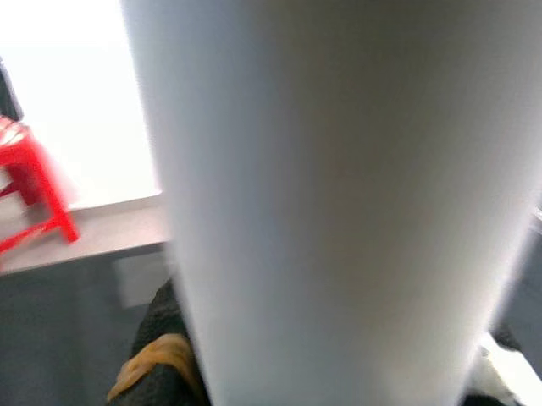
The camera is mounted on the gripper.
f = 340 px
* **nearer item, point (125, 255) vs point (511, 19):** point (511, 19)
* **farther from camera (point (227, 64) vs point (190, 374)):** point (190, 374)
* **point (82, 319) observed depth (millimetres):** 267
